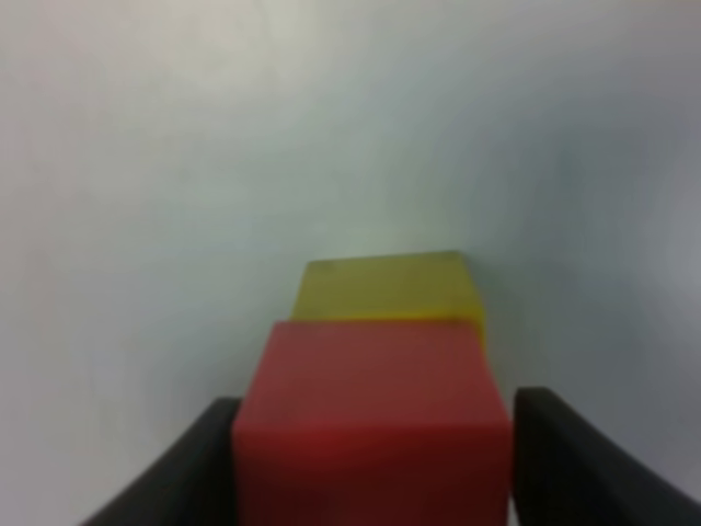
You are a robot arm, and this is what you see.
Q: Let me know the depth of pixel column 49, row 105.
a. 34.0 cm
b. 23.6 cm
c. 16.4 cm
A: c
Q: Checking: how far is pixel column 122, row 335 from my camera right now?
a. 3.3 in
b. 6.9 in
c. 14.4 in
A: b
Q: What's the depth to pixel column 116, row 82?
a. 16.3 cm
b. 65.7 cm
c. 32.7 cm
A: a
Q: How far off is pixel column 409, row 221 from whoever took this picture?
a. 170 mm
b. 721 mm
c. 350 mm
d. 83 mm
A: a
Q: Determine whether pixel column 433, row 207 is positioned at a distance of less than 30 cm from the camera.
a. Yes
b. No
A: a
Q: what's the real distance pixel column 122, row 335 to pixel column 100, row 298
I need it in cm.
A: 1.1 cm
